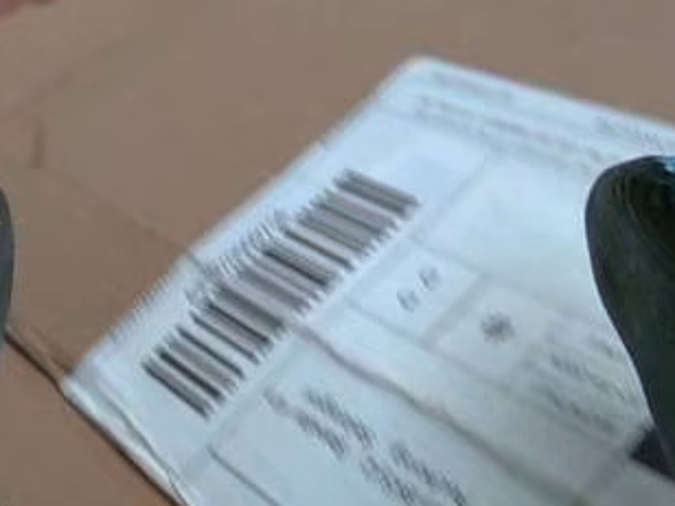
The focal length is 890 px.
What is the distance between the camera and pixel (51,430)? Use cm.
~12.4 cm.
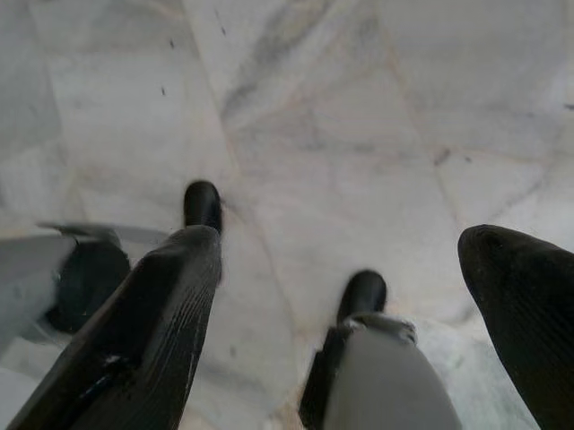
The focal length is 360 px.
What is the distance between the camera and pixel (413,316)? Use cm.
~61.8 cm.
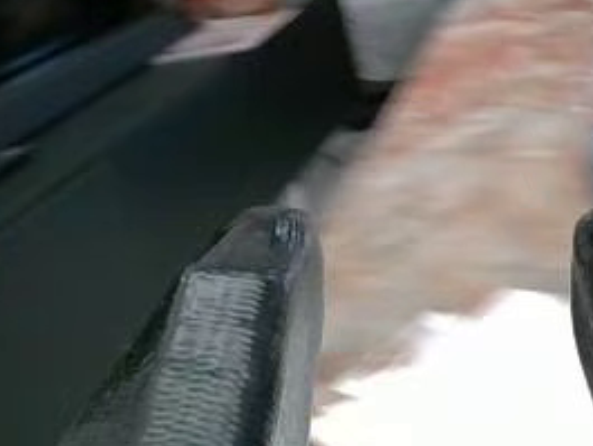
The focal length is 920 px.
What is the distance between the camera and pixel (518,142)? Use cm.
~51.2 cm.
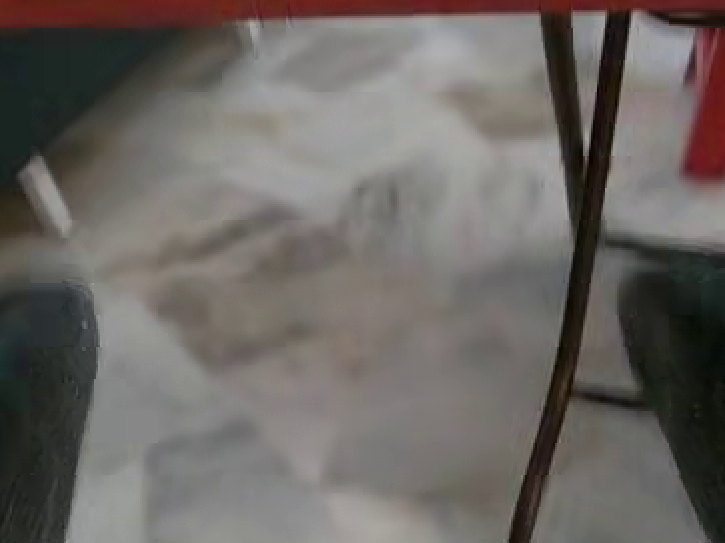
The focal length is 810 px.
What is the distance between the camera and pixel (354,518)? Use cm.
~91.2 cm.
